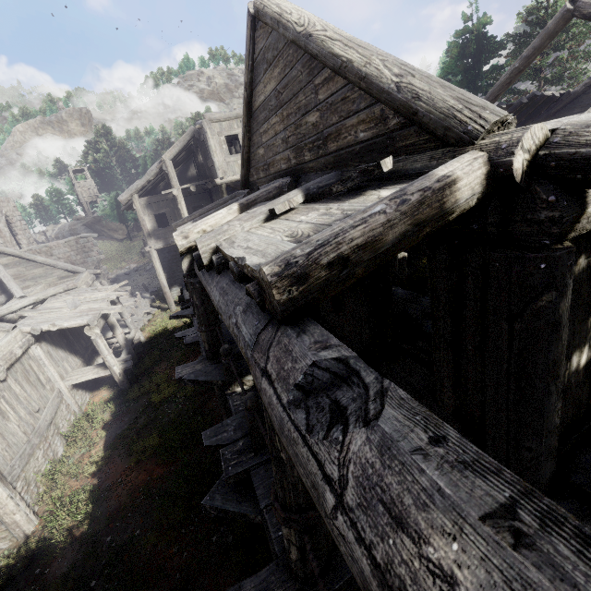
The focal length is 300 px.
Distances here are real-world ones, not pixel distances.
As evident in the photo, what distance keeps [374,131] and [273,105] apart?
3225mm

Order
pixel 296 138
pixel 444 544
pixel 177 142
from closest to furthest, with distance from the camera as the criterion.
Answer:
1. pixel 444 544
2. pixel 296 138
3. pixel 177 142

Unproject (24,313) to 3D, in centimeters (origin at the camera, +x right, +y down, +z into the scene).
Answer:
(-1134, 75, 1236)

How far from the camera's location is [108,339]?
1880cm

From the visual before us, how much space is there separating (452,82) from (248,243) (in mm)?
30429

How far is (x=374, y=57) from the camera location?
328cm

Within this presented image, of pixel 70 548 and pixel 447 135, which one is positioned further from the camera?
pixel 70 548

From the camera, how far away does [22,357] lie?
1102 centimetres

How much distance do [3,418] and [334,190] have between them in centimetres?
1218

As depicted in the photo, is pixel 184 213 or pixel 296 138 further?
pixel 184 213

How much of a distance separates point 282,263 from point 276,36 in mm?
5079

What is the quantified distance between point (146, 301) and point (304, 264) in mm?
22572

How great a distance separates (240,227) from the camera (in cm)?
391

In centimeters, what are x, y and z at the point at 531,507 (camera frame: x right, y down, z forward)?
(56, 50, 70)

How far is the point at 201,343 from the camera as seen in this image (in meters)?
7.17

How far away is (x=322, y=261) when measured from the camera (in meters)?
1.92

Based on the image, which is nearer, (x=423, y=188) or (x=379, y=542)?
(x=379, y=542)

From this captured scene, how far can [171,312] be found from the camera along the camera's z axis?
20578 mm

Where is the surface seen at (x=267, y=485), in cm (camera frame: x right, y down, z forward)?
(-33, 222, 345)

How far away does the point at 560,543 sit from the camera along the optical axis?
0.63 m

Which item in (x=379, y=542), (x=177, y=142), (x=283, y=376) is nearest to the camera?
(x=379, y=542)

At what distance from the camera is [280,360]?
1.68 m

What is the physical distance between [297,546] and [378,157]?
4.08 meters
